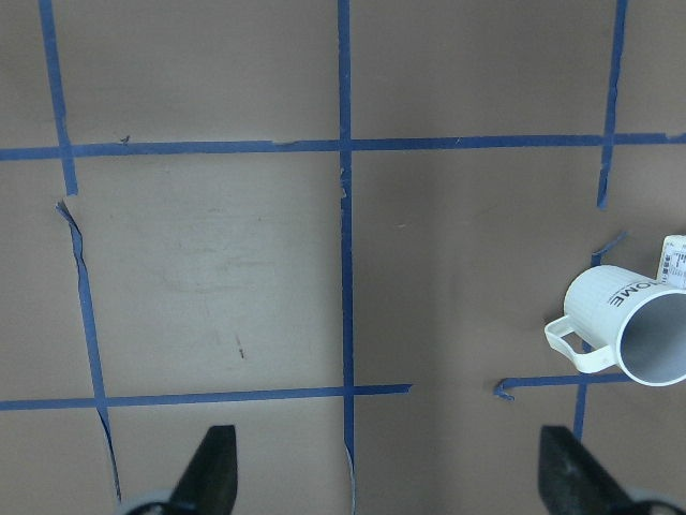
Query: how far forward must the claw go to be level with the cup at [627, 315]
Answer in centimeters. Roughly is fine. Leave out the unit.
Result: 23
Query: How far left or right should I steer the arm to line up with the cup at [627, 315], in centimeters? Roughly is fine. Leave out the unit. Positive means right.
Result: 21
